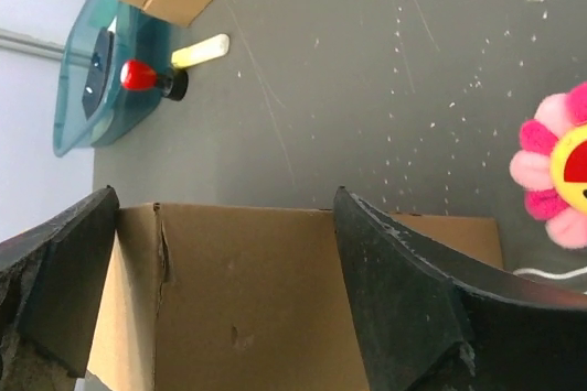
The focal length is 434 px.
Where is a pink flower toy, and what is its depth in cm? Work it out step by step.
Position in the image: (560, 164)
Opposite edges: (551, 96), (551, 238)
Size in the image = 238 − 96 = 142 px
Actual size ≈ 6.3 cm
Distance from the camera = focal length × actual size ÷ size in the image = 434 × 6.3 ÷ 142 = 19.3 cm
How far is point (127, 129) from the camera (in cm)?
68.6
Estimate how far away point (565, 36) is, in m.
0.200
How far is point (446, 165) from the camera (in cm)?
24.0
